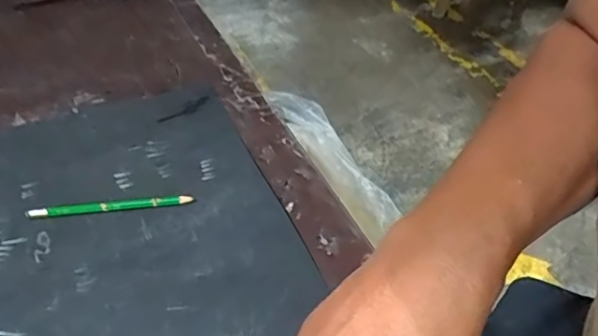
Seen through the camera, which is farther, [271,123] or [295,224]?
[271,123]

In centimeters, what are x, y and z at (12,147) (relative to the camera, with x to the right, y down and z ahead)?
(-28.6, -2.1, 55.5)

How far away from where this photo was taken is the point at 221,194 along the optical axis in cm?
48.4

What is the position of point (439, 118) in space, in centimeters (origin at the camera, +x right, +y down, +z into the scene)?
(51.4, -18.2, 196.9)

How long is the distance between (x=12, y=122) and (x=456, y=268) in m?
0.53

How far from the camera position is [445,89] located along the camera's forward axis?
2099 mm

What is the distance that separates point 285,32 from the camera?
2506mm

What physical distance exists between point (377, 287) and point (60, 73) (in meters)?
0.57

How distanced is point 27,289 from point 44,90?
0.33 m

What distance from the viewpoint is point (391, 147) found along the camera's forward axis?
1.85 metres

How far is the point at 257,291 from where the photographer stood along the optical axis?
406 millimetres

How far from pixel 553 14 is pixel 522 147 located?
8.384 ft

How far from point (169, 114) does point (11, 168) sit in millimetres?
159

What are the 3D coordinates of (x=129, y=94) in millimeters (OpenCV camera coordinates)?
(-196, -85, 640)

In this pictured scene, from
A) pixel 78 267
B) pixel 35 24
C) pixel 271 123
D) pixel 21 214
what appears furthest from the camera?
pixel 35 24

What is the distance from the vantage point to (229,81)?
0.64 meters

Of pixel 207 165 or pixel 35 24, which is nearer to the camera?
pixel 207 165

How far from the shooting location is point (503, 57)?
7.600 ft

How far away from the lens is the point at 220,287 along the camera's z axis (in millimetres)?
411

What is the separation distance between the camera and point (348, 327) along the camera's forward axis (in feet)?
0.78

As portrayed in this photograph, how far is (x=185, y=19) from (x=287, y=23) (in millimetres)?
1857

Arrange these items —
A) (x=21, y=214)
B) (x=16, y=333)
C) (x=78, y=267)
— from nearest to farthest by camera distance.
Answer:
1. (x=16, y=333)
2. (x=78, y=267)
3. (x=21, y=214)
